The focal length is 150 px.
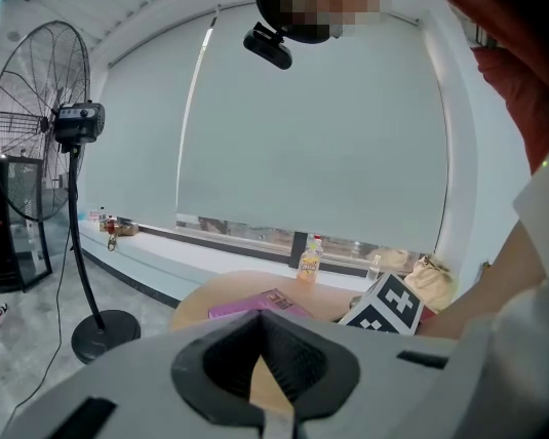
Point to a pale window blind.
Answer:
(316, 149)

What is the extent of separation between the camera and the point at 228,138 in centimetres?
84.8

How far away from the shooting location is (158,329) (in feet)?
2.062

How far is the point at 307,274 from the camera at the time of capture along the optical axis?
72.5 centimetres

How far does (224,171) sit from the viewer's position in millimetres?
874

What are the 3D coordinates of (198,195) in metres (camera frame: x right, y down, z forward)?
(-0.479, -0.161, 0.910)

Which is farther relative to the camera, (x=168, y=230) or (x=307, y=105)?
(x=168, y=230)

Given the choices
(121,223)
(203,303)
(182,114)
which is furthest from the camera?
(121,223)

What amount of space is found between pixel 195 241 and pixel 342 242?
1.033 metres

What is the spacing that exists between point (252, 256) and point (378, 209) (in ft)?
2.605

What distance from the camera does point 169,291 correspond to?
780mm

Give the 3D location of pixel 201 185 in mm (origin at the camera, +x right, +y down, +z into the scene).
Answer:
(-452, -224, 900)

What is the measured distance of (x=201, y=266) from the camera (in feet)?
2.424

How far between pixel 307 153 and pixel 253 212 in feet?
1.437

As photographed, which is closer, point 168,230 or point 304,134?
point 304,134

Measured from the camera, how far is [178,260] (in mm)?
752

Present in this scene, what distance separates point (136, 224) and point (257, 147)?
4.039 feet

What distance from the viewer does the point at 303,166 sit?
0.818m
